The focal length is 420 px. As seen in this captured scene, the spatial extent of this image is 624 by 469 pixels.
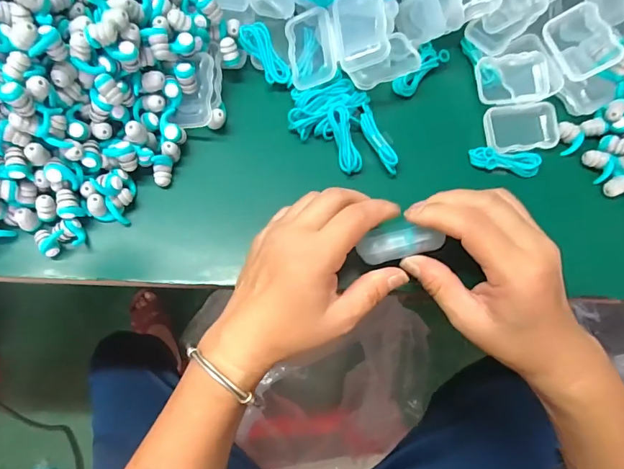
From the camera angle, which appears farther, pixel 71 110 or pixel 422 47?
pixel 422 47

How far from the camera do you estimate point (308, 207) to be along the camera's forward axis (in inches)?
10.62

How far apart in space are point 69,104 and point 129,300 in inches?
30.55

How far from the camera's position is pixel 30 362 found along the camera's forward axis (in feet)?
2.81

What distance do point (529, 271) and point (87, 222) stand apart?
0.29m

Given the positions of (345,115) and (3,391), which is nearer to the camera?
(345,115)

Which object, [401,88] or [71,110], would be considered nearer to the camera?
[71,110]

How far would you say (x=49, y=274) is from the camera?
0.27 meters

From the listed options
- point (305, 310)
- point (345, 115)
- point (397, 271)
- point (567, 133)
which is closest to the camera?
point (305, 310)

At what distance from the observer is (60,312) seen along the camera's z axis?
868 mm

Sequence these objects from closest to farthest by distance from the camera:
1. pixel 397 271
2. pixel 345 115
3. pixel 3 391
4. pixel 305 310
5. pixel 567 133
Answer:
pixel 305 310 → pixel 397 271 → pixel 345 115 → pixel 567 133 → pixel 3 391

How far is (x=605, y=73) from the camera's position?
355 mm

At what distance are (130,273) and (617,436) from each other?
1.061ft

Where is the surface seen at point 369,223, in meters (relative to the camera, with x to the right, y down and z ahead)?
(0.033, -0.006, 0.254)

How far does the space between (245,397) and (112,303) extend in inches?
32.35

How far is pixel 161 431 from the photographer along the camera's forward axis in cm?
24.5

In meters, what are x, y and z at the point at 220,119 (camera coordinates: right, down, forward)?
(-0.070, -0.086, 0.313)

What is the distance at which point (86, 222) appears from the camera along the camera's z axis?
0.29m

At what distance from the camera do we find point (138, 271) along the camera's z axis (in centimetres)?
28.6

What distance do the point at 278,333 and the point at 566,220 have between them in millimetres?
272

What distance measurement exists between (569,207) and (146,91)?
34.3 centimetres

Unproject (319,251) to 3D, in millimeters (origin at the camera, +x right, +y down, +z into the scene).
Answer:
(4, 10, 240)

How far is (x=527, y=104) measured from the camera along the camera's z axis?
1.171 ft
